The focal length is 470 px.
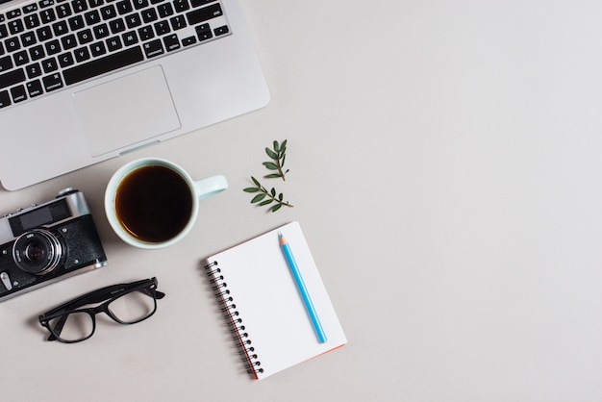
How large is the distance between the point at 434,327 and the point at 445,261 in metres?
0.11

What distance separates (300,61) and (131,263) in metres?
0.44

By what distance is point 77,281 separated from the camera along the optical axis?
0.79 metres

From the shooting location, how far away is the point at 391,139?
31.7 inches

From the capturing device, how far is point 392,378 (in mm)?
804

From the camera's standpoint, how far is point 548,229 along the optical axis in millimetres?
822

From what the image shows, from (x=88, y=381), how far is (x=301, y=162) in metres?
0.51

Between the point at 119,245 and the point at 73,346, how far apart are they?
0.61 ft

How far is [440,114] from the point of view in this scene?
0.81m

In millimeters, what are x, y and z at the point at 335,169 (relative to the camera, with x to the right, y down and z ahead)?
(58, -53, 800)

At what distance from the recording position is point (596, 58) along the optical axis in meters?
0.82

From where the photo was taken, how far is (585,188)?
82cm

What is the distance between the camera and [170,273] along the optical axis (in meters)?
0.79

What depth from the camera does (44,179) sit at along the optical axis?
759 mm

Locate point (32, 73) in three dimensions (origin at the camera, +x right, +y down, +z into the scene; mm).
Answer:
(-423, -200, 745)

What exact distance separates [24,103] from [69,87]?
0.07 m

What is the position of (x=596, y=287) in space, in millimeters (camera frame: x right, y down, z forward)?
(514, 150, 824)

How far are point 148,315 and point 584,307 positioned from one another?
0.74 m
